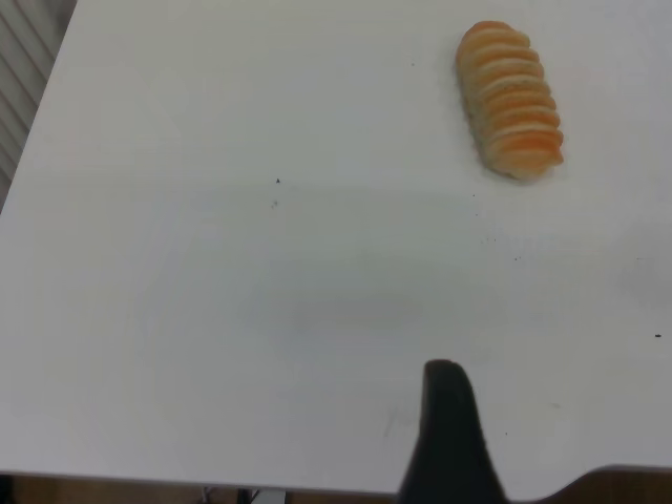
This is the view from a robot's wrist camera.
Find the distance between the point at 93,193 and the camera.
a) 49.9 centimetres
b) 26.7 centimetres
a
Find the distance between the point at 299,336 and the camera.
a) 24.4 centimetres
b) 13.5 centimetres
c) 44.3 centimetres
c
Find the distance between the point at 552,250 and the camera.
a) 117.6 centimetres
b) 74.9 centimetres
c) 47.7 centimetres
c
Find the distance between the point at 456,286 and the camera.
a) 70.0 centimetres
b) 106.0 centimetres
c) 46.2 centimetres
c
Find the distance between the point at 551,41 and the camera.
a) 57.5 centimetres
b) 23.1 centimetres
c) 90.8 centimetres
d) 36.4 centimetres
a
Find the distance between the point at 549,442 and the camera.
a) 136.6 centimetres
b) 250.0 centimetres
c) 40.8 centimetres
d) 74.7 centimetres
c
